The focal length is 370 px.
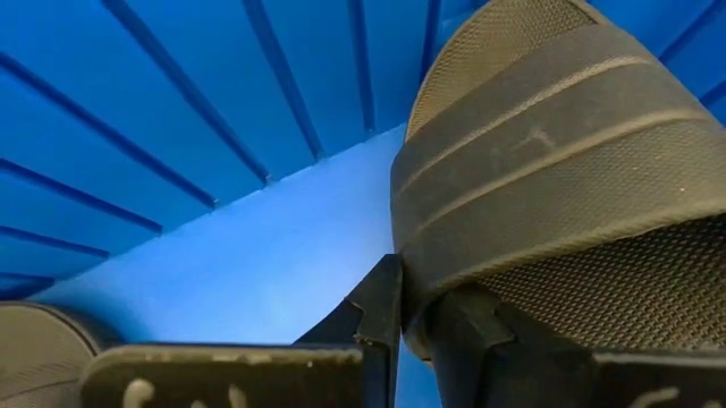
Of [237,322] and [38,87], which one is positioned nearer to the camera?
[38,87]

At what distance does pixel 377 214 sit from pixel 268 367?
142 millimetres

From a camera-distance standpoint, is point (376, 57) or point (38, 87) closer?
point (38, 87)

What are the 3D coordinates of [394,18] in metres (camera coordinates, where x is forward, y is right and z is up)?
(0.101, 0.008, 0.053)

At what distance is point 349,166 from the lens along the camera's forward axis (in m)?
0.18

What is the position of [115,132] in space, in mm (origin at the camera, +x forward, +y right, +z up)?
(101, -70, 21)

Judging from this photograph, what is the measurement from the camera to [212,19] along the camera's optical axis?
0.08m

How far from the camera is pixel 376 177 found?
17.7 cm

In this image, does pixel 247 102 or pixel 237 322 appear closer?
pixel 247 102

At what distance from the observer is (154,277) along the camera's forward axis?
17.7 cm

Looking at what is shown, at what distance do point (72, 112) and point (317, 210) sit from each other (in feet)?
0.34

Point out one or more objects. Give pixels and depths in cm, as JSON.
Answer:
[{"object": "black slide", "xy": [545, 160], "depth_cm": 7.9}]

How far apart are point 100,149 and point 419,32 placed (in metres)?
0.10

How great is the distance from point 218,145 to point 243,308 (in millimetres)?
81

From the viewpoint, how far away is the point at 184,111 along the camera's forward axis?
0.10m

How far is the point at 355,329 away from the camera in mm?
62

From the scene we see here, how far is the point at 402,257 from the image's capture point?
3.87 inches

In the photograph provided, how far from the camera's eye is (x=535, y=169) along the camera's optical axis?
0.08 metres
